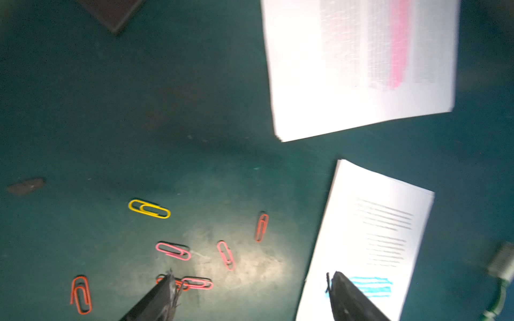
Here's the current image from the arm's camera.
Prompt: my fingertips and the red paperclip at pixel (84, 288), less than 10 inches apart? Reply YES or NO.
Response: YES.

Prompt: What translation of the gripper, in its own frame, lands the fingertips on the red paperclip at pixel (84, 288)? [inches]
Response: 4.9 inches to the left, then 1.6 inches down, then 0.8 inches forward.

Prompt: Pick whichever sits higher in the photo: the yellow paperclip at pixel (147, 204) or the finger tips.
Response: The yellow paperclip at pixel (147, 204).

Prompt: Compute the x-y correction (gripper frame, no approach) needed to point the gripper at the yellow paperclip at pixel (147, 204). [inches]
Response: 3.3 inches to the left, then 0.2 inches up.

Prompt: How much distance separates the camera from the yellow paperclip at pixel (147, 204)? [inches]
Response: 5.5 inches.

